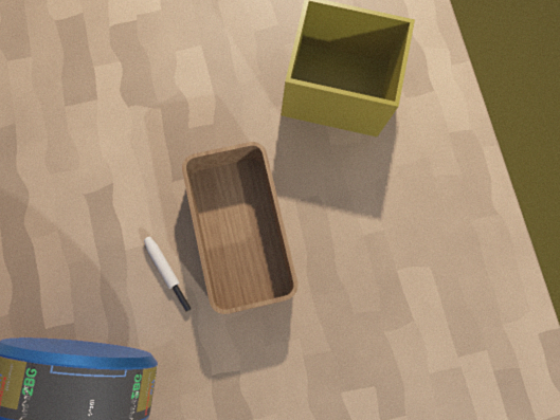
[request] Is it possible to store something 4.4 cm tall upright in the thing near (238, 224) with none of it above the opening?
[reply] no
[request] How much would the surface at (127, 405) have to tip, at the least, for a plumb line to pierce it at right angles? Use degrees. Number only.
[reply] 57
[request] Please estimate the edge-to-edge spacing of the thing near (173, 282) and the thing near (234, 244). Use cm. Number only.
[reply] 1.4
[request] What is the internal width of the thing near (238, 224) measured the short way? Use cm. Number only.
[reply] 4.7
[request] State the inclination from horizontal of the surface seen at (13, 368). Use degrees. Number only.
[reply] 22
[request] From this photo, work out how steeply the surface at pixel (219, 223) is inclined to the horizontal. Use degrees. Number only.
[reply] 0
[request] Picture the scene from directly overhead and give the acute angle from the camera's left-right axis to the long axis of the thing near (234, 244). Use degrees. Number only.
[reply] 77
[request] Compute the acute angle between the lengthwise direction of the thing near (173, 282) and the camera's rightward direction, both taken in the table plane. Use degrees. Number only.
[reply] 58
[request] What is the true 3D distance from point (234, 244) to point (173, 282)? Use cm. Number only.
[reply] 4.5
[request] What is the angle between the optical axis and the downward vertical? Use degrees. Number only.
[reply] 12
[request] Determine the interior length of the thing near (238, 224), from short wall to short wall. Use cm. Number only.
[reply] 9.2
